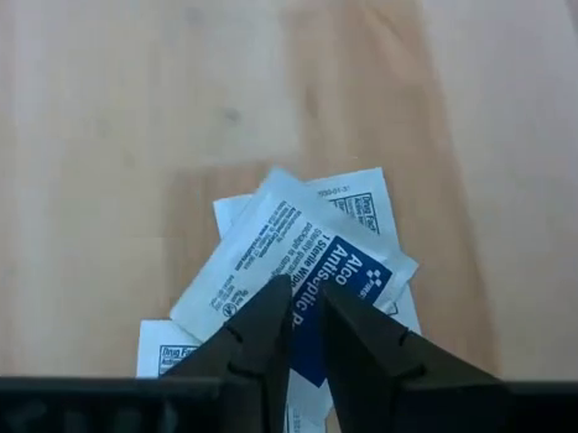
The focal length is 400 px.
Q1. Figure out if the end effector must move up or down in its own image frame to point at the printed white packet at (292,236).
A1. up

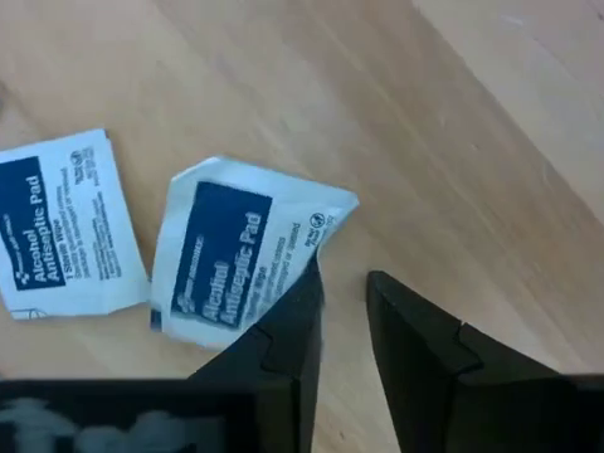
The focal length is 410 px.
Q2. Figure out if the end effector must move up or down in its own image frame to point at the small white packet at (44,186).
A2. up

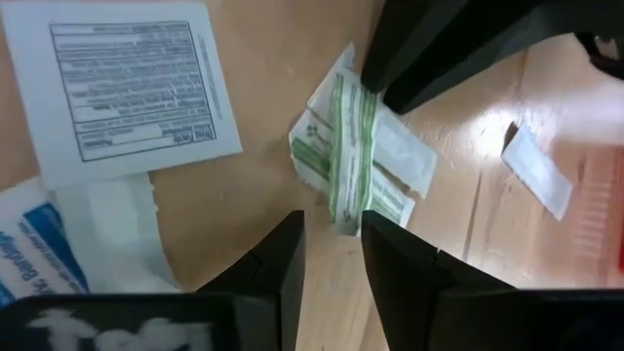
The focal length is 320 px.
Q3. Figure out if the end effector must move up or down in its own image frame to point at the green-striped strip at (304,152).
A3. up

